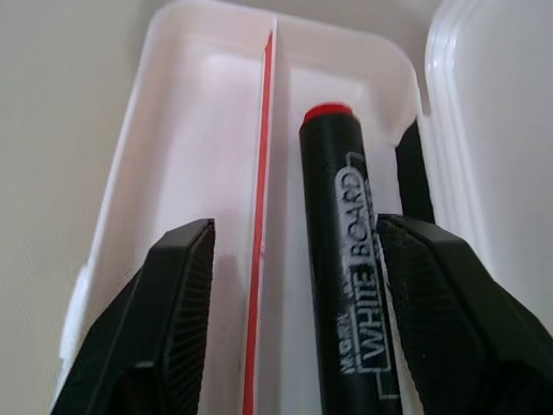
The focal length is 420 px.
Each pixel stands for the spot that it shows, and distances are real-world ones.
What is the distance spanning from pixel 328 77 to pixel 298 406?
11.1cm

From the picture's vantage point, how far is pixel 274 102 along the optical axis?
0.478ft

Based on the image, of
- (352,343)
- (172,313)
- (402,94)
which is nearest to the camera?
(172,313)

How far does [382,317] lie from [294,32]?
98 mm

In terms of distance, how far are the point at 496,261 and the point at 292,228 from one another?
0.057 metres

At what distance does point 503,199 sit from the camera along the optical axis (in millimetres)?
110

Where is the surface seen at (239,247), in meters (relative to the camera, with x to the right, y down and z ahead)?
(-0.011, 0.012, 0.126)

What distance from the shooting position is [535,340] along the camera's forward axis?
63 millimetres

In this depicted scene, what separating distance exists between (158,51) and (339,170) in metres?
0.072

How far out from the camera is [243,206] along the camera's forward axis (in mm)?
132

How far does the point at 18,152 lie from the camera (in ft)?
0.424

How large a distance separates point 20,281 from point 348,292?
90 mm

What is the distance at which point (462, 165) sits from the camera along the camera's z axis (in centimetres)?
12.6

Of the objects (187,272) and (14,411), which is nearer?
(187,272)

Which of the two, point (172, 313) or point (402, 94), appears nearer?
point (172, 313)

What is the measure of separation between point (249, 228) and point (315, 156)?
0.029 metres

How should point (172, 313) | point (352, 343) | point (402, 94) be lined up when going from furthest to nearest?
point (402, 94) > point (352, 343) > point (172, 313)

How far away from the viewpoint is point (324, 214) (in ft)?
0.384

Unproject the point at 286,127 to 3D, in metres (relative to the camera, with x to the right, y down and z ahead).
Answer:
(0.003, -0.027, 0.145)

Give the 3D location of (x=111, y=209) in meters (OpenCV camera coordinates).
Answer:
(-0.045, 0.000, 0.113)

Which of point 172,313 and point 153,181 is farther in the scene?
point 153,181

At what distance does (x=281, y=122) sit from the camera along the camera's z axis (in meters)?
0.144

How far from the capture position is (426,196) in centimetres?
13.0
